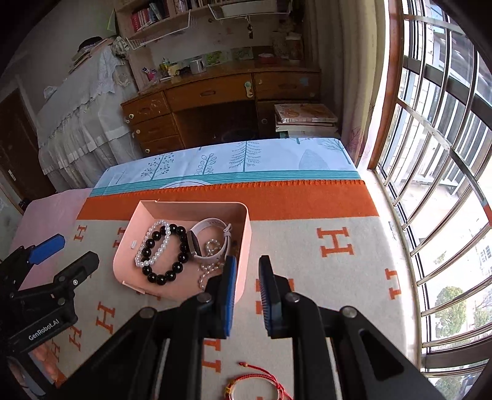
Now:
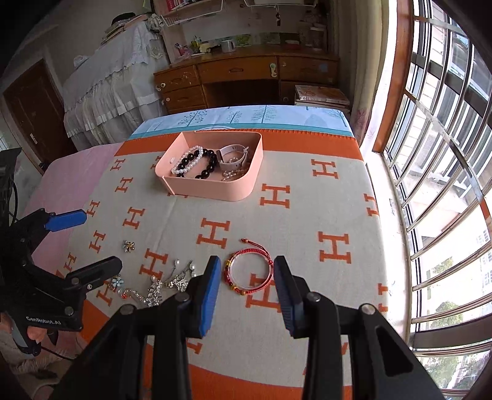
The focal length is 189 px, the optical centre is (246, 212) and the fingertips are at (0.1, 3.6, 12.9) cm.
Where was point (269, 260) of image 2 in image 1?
[277, 384]
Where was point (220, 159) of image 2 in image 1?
[193, 247]
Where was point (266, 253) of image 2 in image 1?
[272, 377]
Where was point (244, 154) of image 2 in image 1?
[225, 237]
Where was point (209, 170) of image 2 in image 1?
[181, 261]
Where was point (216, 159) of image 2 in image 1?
[188, 245]
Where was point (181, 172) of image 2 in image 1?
[147, 264]
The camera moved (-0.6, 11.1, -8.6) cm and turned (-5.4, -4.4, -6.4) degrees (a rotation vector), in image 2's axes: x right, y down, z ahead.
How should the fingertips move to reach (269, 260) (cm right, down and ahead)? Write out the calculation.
In image 1: (277, 384)
Lens distortion: too large to triangulate
Depth by eye: about 23.5 cm
Right of the camera: about 3.0 cm
Down from the camera: about 6.2 cm
From the fingertips = (right, down, depth) - fingertips = (3.0, 6.2, 23.5) - (0.1, 3.6, 12.9) = (2.9, 2.6, 10.6) cm
Between the fingers? no
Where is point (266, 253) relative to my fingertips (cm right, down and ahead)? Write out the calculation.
In image 1: (272, 377)
Lens distortion: too large to triangulate
Depth by eye: about 24.4 cm
Right of the camera: about 2.7 cm
Down from the camera: about 5.5 cm
From the fingertips = (right, down, depth) - fingertips = (2.7, 5.5, 24.4) - (0.1, 3.6, 12.9) = (2.6, 1.9, 11.5) cm
Between the fingers? no
